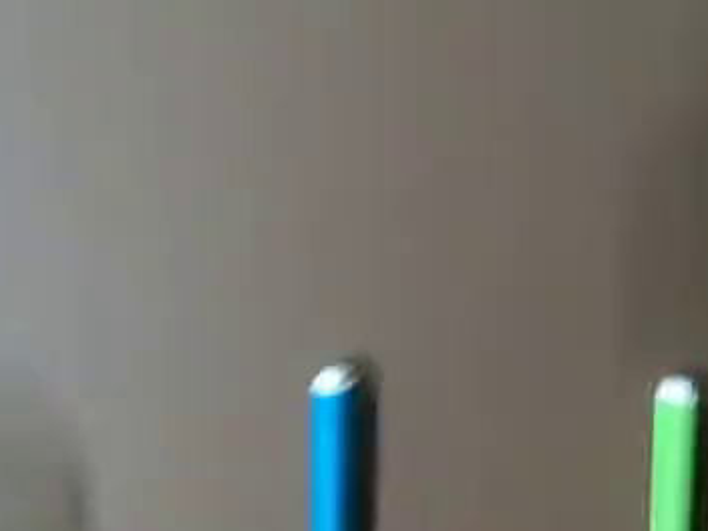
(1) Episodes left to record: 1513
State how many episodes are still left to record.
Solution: 1513 episodes
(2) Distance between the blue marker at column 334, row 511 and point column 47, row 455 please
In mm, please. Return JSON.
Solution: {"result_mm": 114}
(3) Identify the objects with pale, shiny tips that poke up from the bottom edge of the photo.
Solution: They are slim, coloured rods that look like pencils or pens.
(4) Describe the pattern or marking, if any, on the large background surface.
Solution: It looks plain, with no clear pattern, only soft shading and shadows.
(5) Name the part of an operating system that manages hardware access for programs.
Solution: The kernel
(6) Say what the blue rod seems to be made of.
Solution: Possibly plastic or painted wood
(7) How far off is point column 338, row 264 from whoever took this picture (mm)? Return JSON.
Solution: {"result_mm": 283}
